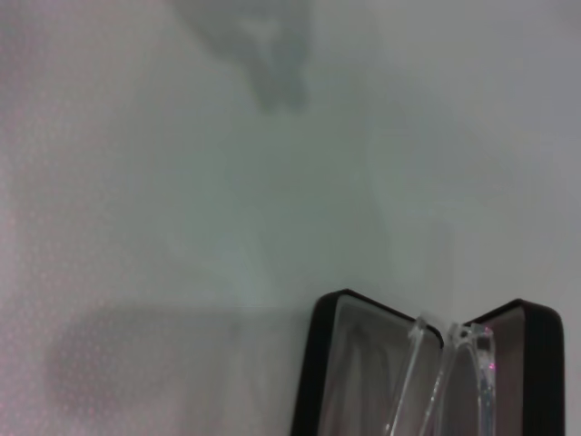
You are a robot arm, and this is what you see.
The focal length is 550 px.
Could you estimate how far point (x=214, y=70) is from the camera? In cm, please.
Its depth is about 24.2 cm.

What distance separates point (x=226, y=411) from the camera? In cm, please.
20.6 cm from the camera.

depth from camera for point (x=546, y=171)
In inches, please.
Close to 14.9 in.

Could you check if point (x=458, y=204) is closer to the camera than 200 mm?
no

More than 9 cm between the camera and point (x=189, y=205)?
yes

